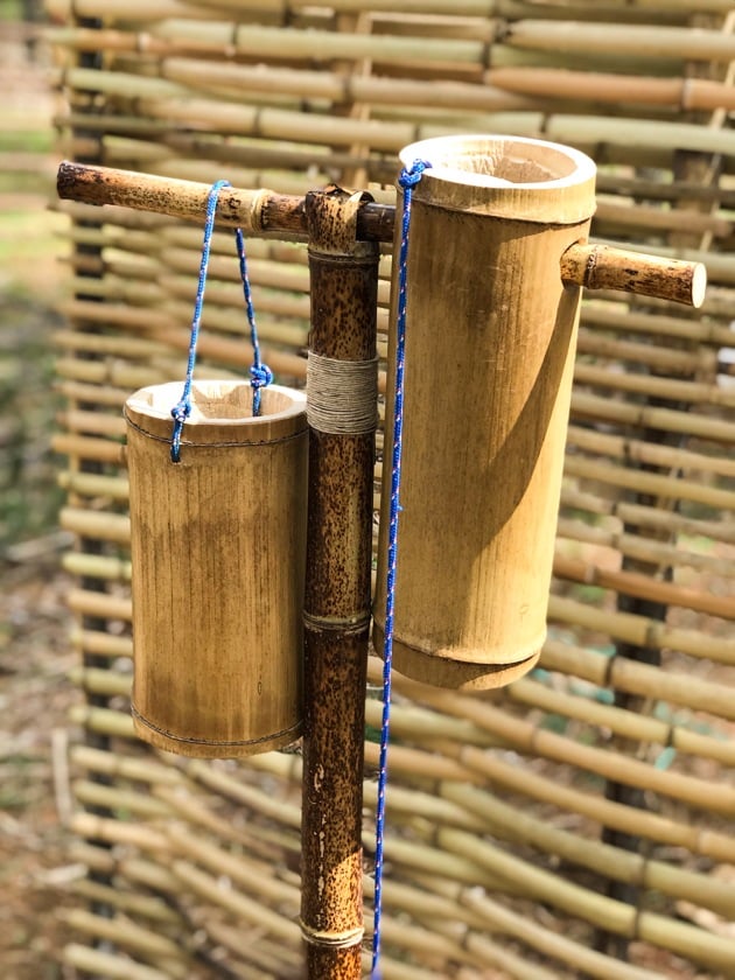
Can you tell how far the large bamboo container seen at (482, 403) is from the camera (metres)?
0.972 m
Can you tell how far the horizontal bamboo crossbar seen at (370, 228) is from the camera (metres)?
0.999 m
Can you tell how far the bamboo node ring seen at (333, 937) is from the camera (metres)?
1.101 m
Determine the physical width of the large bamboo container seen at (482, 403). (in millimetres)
97 mm
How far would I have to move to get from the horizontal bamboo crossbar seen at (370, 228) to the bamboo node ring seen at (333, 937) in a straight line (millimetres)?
430 mm
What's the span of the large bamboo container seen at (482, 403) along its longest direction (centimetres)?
30.1 cm
